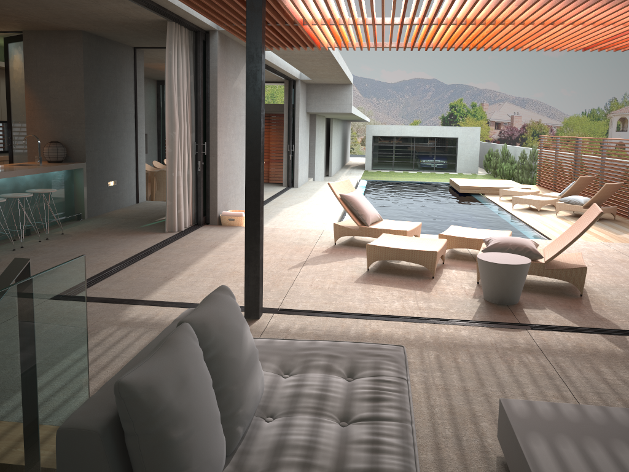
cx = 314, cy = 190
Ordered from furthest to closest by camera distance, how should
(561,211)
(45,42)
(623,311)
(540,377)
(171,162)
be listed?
(561,211) → (45,42) → (171,162) → (623,311) → (540,377)

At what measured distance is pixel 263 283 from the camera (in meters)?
5.41

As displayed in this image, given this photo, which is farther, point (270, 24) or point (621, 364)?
point (270, 24)

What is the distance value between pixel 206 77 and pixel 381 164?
25.8m

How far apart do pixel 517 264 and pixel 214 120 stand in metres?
5.15

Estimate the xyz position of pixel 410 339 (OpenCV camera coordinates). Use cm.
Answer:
(70, 109, 398)

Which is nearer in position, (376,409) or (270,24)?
(376,409)

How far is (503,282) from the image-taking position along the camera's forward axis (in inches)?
190

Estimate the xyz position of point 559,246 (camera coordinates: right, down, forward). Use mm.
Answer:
(2459, 564, 5439)

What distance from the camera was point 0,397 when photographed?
1.79 metres

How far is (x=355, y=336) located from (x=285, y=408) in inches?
73.4

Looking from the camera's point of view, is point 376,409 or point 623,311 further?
point 623,311

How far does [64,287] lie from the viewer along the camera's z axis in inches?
83.9

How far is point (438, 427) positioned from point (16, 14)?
24.1ft

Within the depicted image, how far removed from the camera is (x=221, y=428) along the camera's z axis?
1752mm

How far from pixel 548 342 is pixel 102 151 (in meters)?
7.60

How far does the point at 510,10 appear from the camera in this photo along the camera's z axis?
5.67 metres

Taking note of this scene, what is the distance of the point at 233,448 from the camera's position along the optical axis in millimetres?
1894

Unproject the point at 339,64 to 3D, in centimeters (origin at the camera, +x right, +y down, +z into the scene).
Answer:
(58, -286, 1233)

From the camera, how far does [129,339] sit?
387 centimetres

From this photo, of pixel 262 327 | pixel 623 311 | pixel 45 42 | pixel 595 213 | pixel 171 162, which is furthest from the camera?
pixel 45 42

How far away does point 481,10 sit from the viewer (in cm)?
555

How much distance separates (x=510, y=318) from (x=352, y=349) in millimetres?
2302
